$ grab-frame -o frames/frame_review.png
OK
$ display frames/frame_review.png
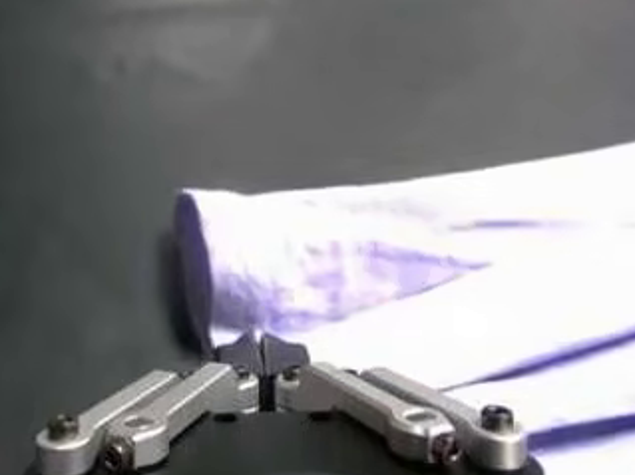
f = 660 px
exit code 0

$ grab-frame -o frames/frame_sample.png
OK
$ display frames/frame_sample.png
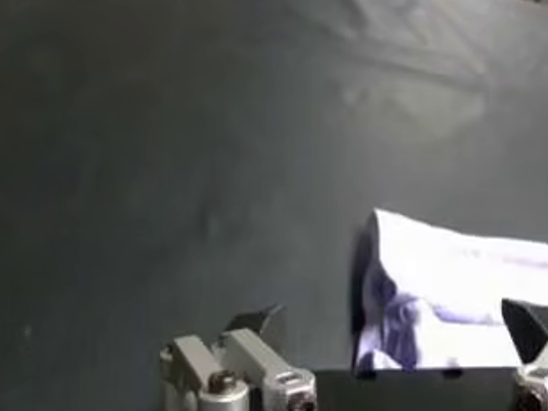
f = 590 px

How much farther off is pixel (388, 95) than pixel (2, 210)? 11.1 centimetres
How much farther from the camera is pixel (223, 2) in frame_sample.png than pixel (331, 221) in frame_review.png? 18.6 centimetres
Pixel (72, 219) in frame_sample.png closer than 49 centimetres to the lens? yes
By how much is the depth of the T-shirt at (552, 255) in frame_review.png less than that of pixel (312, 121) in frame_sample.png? 8.4 centimetres
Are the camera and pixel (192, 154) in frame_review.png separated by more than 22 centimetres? yes
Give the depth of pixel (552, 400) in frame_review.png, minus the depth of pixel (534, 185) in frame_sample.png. -8.3 centimetres
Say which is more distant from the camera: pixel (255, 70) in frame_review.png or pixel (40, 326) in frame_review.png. pixel (255, 70) in frame_review.png
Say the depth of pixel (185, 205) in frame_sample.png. 29.9 centimetres
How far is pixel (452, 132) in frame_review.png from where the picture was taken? 33.6 centimetres
